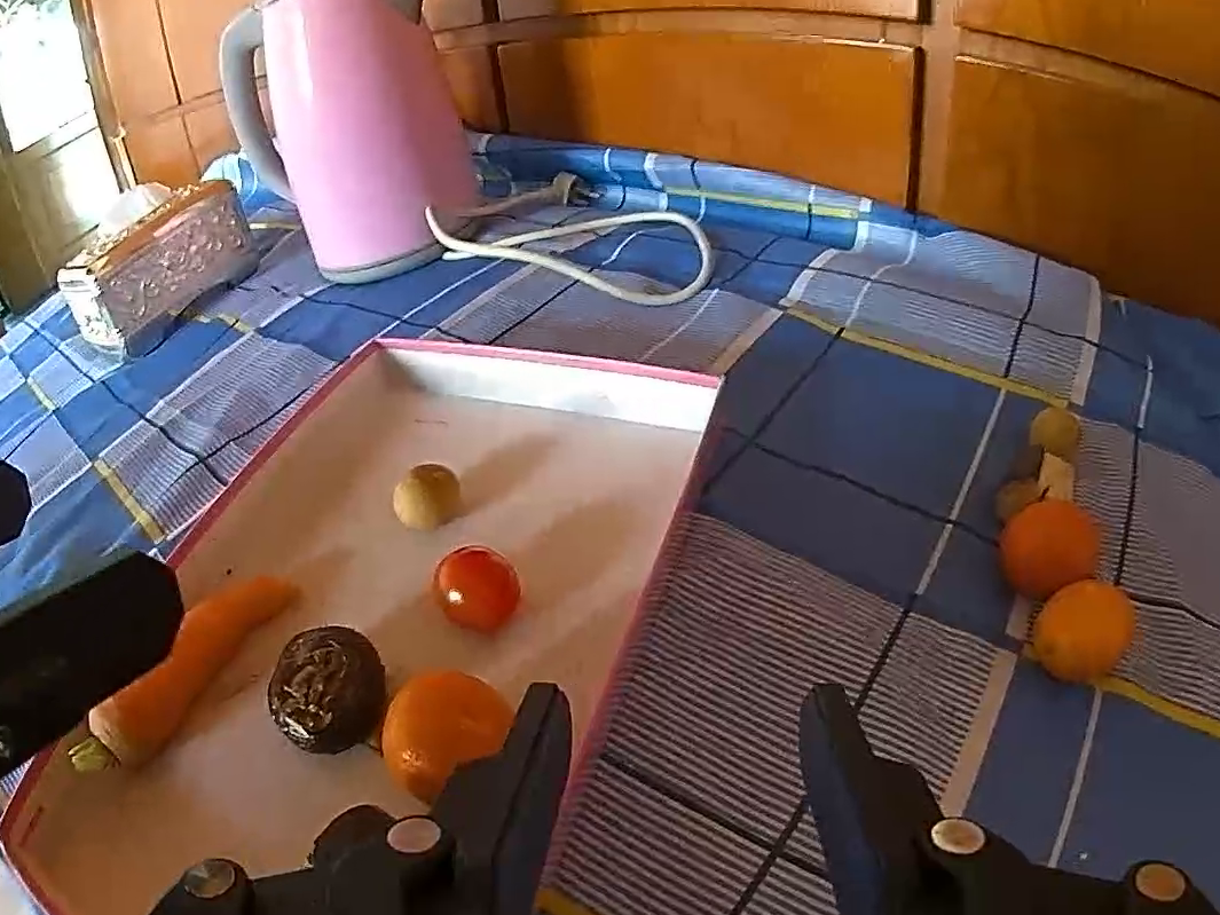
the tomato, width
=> About 32 mm
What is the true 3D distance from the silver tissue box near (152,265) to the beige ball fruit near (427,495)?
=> About 434 mm
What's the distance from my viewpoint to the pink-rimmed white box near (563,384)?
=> About 318 mm
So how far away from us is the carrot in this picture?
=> About 206 mm
